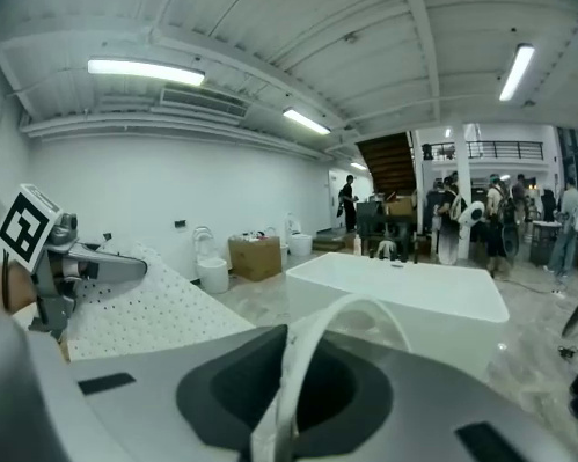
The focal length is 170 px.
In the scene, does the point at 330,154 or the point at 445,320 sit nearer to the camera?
the point at 445,320

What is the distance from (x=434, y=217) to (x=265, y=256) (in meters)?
3.16

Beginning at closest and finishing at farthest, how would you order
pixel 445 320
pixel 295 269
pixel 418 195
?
1. pixel 445 320
2. pixel 295 269
3. pixel 418 195

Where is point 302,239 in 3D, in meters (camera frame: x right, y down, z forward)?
(0.328, 0.191, 4.090)

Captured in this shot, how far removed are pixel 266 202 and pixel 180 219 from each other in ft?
6.20

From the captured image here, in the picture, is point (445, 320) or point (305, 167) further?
point (305, 167)

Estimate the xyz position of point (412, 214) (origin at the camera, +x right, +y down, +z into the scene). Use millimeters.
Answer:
(2755, -386, 3394)

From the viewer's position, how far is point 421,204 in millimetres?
3319

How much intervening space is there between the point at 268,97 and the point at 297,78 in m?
0.60

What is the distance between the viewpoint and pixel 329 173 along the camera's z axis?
18.826 feet

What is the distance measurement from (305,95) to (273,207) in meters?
2.44

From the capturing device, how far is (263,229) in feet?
12.76

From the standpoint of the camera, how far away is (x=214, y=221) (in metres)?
3.09

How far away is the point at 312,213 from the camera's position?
5137 millimetres

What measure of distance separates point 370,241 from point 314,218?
1.89m

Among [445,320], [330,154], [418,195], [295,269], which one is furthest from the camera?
[330,154]

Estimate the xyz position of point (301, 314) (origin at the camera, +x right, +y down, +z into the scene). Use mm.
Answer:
(106, 706, 1381)

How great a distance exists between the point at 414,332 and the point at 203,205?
3.27m

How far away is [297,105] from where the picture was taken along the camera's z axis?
275.8 centimetres

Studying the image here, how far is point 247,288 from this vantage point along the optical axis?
2.57m

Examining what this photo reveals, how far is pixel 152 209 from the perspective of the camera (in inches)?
92.05

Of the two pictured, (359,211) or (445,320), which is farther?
(359,211)

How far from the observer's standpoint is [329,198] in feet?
19.02
